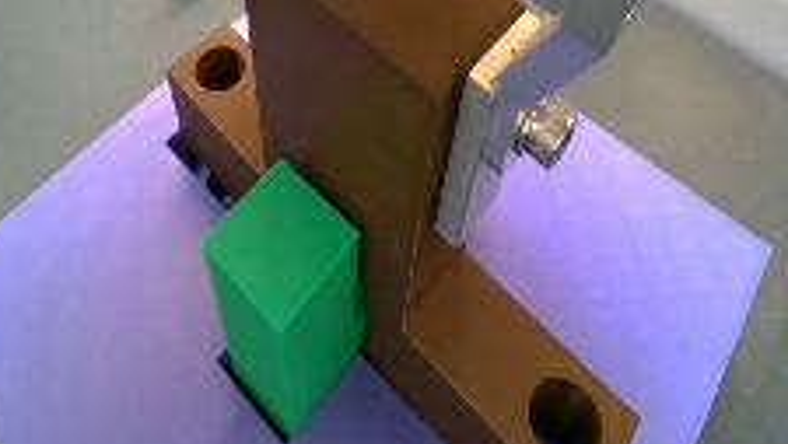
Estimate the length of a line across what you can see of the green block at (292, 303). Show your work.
Physical span ≈ 5.8 cm
Opposite edges: (214, 226), (348, 359)
Span in the image = √((348 − 214)² + (359 − 226)²) = 189 px
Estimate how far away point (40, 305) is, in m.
0.198
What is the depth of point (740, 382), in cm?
23.9
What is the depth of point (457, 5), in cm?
12.6
